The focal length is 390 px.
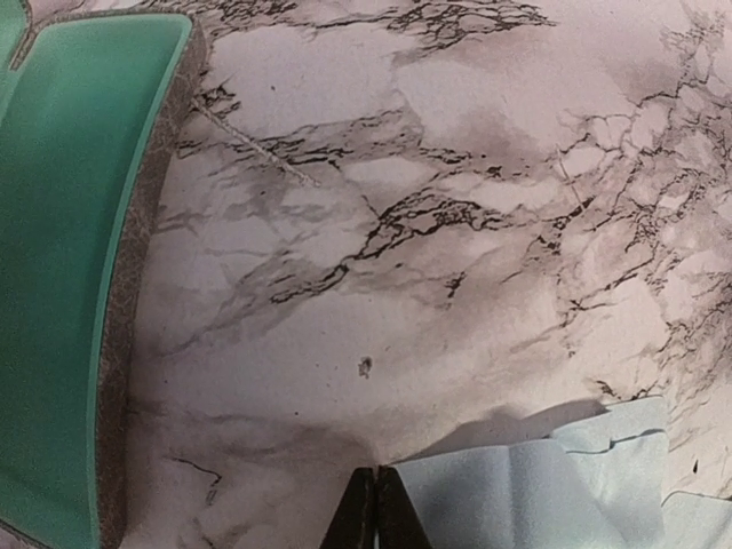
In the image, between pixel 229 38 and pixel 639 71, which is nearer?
pixel 229 38

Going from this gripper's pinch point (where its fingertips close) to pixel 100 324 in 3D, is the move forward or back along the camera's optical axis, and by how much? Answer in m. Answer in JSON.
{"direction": "back", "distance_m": 0.019}

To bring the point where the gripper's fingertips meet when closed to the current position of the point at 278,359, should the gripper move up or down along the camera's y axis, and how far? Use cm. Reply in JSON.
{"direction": "up", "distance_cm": 3.3}

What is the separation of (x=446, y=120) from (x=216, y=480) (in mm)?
122

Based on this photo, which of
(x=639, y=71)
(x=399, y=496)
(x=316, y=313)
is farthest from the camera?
(x=639, y=71)

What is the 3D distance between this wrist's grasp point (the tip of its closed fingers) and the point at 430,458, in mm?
16

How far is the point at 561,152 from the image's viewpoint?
0.364 feet

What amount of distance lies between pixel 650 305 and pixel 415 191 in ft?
0.303

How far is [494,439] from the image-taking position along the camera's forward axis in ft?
0.332

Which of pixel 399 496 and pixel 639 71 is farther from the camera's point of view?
pixel 639 71

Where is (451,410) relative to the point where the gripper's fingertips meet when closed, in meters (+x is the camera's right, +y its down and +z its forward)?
(0.020, -0.018, 0.007)

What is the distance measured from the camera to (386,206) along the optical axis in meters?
0.102

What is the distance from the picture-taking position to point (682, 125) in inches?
4.83

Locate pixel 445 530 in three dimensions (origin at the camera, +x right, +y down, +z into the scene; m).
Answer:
(0.021, 0.072, 0.096)

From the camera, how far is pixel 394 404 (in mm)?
98

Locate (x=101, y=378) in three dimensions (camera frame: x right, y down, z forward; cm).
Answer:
(-6.4, 2.2, 7.3)

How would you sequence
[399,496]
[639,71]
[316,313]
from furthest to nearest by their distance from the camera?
[639,71] > [316,313] > [399,496]

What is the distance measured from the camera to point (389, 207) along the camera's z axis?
0.102m

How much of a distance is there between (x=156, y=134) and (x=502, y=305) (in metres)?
0.102

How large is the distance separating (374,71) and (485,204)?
0.170ft

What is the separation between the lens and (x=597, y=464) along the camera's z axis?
0.340ft

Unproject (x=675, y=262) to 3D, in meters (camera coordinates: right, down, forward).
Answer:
(0.114, -0.008, 0.115)

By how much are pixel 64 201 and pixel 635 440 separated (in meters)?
0.200

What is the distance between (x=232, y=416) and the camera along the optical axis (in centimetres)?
9.3

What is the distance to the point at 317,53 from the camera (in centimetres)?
10.3

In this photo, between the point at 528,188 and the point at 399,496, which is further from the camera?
the point at 528,188

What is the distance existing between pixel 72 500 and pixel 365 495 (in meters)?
0.093
